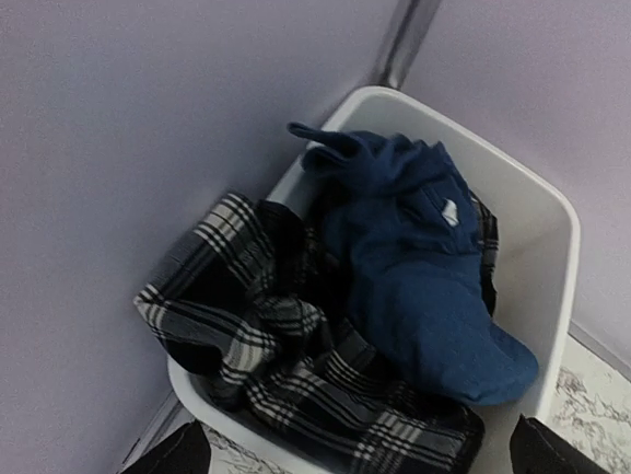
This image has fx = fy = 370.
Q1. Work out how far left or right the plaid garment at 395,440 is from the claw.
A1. Roughly 2.0 centimetres right.

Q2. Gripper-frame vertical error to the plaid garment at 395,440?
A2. Move 8.5 centimetres down.

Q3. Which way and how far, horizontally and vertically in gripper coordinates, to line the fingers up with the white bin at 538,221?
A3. Move the gripper 20.5 centimetres right and 3.8 centimetres down.

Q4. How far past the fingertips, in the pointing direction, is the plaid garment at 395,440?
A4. Roughly 6.6 centimetres.

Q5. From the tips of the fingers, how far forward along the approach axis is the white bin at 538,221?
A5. About 30.4 centimetres, forward only.

